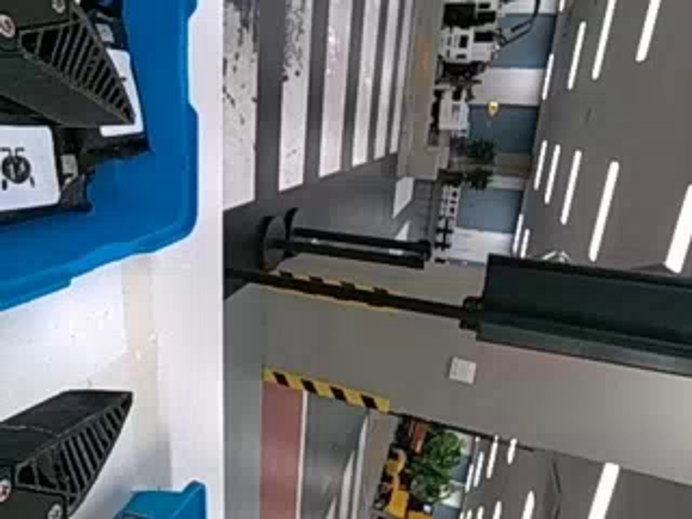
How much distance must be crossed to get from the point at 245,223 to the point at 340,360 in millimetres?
973

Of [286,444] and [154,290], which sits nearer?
[154,290]

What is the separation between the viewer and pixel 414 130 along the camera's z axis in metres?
6.944

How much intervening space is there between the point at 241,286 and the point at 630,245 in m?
4.243

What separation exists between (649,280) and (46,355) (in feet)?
5.849

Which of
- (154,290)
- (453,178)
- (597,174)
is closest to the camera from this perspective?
(154,290)

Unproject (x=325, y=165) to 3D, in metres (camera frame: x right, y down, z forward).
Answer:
(-0.162, -0.712, 3.539)

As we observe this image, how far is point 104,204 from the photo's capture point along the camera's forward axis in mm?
418

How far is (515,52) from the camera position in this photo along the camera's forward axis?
1169.5 centimetres

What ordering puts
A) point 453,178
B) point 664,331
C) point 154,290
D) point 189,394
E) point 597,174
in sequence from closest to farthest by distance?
point 154,290 → point 189,394 → point 664,331 → point 597,174 → point 453,178

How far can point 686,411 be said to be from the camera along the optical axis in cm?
231.9

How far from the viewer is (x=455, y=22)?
8.583 m

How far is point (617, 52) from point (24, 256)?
7.887 metres

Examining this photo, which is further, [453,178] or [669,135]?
[453,178]

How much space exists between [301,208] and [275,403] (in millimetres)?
1374

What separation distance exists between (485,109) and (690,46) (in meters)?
8.151

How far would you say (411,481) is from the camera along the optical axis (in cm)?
1002.1

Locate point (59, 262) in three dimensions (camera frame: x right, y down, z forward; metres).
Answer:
(-0.198, 0.002, 0.306)

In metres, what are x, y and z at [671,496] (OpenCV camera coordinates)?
(2.225, 1.632, 3.420)

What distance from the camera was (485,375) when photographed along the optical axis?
253.2cm

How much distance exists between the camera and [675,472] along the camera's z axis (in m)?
2.388

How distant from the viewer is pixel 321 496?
5037mm
